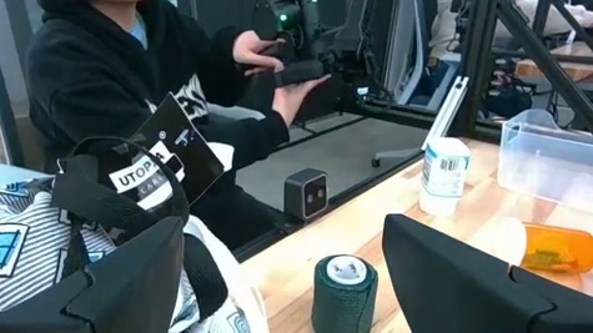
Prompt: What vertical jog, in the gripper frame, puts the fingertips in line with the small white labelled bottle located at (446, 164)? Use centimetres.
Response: down: 9.3 cm

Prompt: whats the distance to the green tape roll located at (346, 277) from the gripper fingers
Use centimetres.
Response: 19.6 cm

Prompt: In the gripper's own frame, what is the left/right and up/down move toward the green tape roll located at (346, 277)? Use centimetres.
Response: right: 5.4 cm and down: 11.7 cm

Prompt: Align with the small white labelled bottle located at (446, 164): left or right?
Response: right

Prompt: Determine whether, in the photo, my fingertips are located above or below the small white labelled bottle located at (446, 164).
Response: below

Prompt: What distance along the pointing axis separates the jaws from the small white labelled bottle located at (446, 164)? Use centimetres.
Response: 32.0 cm

